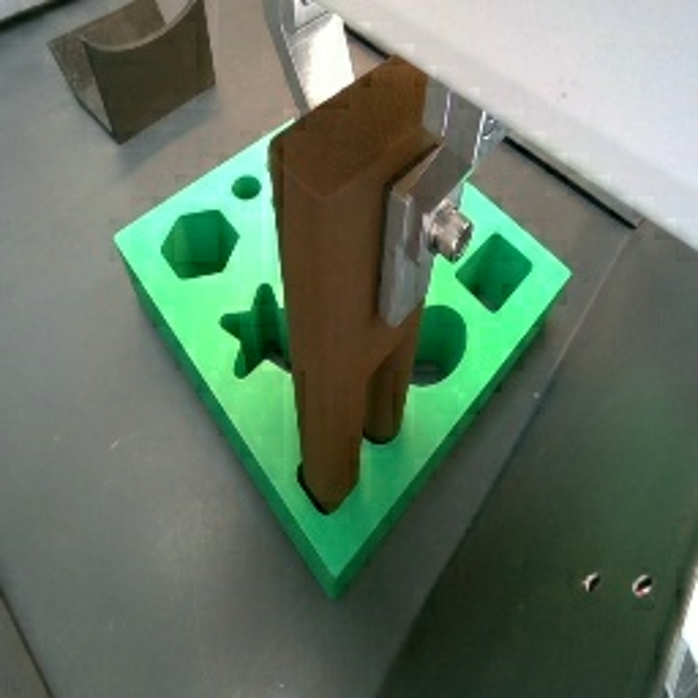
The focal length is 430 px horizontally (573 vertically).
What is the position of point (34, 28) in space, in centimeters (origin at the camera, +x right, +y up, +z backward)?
(-35.9, 28.4, -49.6)

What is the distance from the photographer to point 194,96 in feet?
1.49

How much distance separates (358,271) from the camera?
0.14 meters

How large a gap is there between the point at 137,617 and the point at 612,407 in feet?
0.89

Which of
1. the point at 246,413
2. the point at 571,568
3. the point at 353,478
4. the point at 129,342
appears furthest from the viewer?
the point at 129,342

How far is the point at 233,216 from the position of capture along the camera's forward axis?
1.007 feet

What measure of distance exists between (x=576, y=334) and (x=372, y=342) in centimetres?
24.5

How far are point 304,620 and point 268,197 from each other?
217 mm

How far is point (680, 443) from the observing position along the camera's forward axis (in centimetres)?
16.1

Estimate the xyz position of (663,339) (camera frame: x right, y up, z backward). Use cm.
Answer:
(16.7, 0.5, -21.9)

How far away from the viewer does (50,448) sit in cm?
27.8

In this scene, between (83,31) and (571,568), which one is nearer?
(571,568)

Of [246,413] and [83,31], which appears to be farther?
[83,31]

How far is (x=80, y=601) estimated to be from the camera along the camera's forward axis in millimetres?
240

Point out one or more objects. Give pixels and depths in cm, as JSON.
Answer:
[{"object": "green board", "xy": [355, 546], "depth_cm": 21.2}]

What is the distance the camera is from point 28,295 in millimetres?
331

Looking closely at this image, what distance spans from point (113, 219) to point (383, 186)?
1.074ft

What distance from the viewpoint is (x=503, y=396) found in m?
0.31
